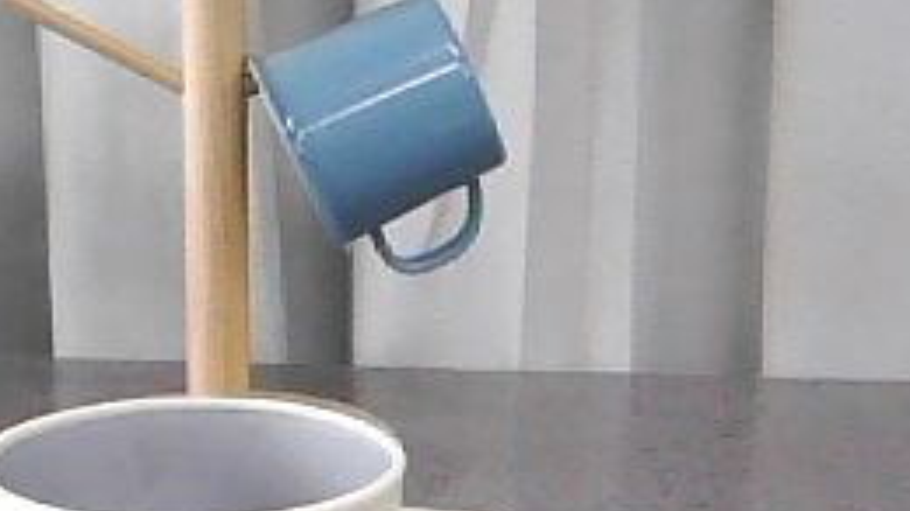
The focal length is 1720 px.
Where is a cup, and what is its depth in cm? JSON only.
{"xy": [379, 106], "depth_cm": 59.2}
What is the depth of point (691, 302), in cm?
79.9
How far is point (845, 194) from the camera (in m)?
0.774
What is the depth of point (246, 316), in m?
0.644
